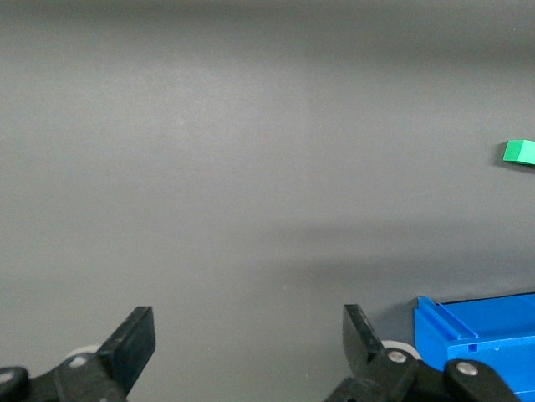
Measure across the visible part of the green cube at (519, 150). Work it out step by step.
Actual size ≈ 3.7 cm
Edge pixels: (519, 140), (519, 162)
Apparent size = 162 - 140 = 22 px
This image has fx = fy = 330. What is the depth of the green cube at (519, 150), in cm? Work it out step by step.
Depth = focal length × actual size / apparent size = 330 × 3.7 / 22 = 55.5 cm
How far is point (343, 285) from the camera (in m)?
0.590
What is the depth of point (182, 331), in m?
0.600
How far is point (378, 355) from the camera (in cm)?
10.9
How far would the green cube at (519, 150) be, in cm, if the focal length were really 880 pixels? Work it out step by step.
Depth = focal length × actual size / apparent size = 880 × 3.7 / 22 = 148.0 cm
